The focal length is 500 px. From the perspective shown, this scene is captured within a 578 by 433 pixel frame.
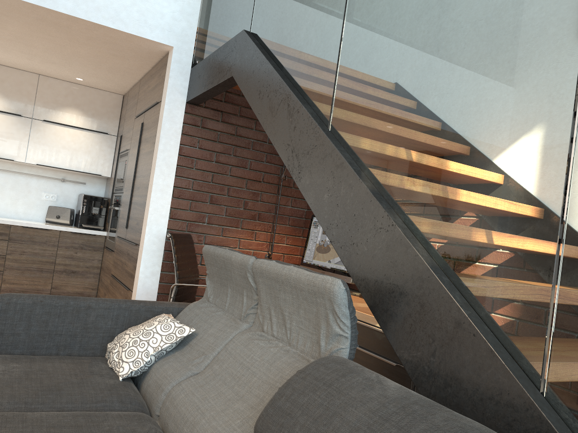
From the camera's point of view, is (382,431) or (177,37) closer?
(382,431)

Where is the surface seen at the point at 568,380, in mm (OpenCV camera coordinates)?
(593, 349, 1061)

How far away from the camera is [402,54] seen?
1.71 m

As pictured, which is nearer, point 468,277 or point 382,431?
point 382,431

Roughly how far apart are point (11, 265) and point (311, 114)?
4.12m

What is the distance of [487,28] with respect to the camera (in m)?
1.39

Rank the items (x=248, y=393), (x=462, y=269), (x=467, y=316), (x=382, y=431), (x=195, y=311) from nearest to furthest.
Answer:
(x=382, y=431)
(x=467, y=316)
(x=462, y=269)
(x=248, y=393)
(x=195, y=311)

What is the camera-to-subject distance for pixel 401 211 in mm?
1598

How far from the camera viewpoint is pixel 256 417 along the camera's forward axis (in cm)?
152

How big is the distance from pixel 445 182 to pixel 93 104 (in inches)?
196

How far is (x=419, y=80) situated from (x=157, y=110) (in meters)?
2.87

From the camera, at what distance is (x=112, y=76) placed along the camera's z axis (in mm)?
4960

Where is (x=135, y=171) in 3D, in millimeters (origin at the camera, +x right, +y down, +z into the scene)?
(-1360, -398, 4443)

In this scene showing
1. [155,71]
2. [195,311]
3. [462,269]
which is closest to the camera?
[462,269]

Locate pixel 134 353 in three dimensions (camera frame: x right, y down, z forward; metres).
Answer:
(-0.66, 0.59, 2.15)

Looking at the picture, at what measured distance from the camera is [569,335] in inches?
42.2

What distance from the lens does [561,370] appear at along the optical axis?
42.4 inches

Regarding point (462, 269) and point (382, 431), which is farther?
point (462, 269)

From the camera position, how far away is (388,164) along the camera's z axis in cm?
169

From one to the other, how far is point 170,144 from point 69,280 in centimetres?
230

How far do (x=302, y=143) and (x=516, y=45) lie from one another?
3.30ft

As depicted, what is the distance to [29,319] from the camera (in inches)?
89.3

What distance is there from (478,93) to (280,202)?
3.00 meters
